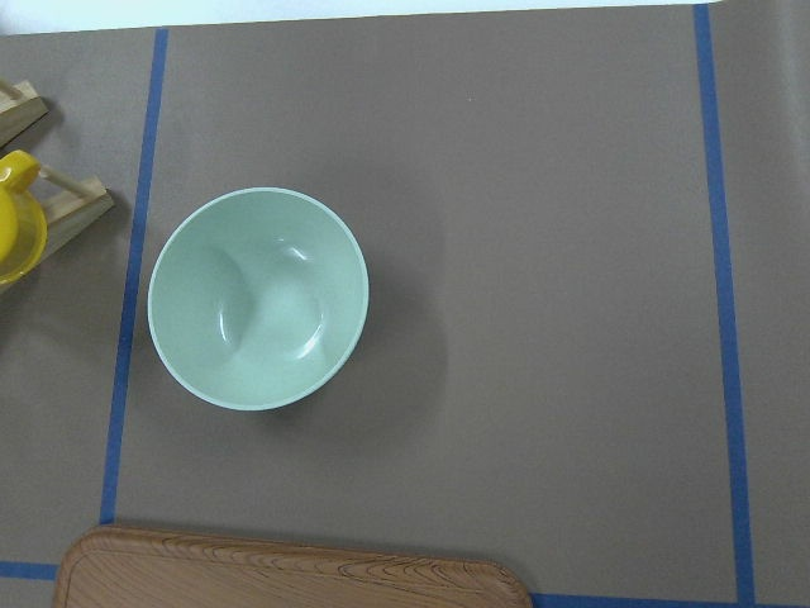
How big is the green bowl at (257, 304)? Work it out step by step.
Physical size ≈ 13.4 cm
Edge pixels: (258, 188), (258, 409)
Size in the image = 409 - 188 = 221 px
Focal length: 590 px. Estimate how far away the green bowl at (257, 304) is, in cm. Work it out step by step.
Depth = focal length * physical size / size in the image = 590 * 13.4 / 221 = 35.8 cm
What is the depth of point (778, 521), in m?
0.347
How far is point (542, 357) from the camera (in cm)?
37.9
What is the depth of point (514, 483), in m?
0.366
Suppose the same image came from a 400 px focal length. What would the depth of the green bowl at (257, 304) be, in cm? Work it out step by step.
Depth = focal length * physical size / size in the image = 400 * 13.4 / 221 = 24.3 cm
